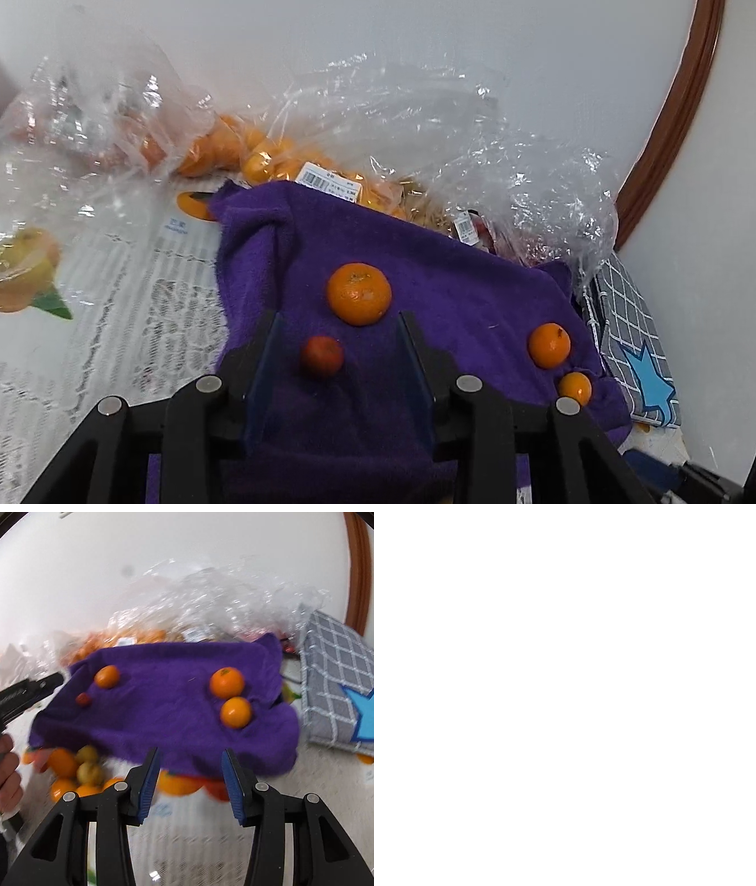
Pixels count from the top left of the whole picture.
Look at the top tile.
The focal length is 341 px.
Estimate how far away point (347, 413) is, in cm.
16.2
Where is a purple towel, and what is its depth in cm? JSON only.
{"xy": [454, 291], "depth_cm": 29.8}
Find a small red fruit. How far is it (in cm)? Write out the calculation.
Pixel: (321, 355)
Opposite edges: (300, 356), (344, 356)
Apparent size = 344 - 300 = 44 px
Physical size ≈ 2.3 cm
Distance = focal length × physical size / apparent size = 341 × 2.3 / 44 = 17.8 cm
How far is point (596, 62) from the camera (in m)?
0.377
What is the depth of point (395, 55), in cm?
35.4
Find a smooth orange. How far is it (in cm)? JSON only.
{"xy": [573, 389], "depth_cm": 21.3}
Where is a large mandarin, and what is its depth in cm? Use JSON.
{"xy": [360, 294], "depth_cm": 20.5}
